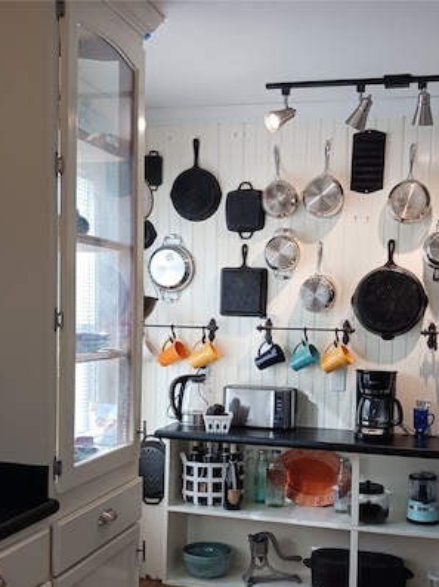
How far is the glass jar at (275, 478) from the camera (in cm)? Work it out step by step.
Endpoints: (276, 449), (275, 507)
Physical size ≈ 28.2 cm
Apparent size = √((276 − 275)² + (507 − 449)²) = 58 px
Focal length ≈ 700 px
Depth = focal length × physical size / apparent size = 700 × 28.2 / 58 = 340.3 cm
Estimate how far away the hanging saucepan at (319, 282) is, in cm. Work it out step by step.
Endpoints: (318, 244), (335, 301)
Physical size ≈ 28.6 cm
Apparent size = √((335 − 318)² + (301 − 244)²) = 59 px
Depth = focal length × physical size / apparent size = 700 × 28.6 / 59 = 339.3 cm
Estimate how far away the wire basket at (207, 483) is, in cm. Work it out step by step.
Endpoints: (207, 458), (207, 506)
Physical size ≈ 22.8 cm
Apparent size = 506 − 458 = 48 px
Depth = focal length × physical size / apparent size = 700 × 22.8 / 48 = 332.5 cm
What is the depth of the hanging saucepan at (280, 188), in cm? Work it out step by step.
Endpoints: (277, 145), (277, 218)
Physical size ≈ 35.6 cm
Apparent size = 218 − 145 = 73 px
Depth = focal length × physical size / apparent size = 700 × 35.6 / 73 = 341.4 cm
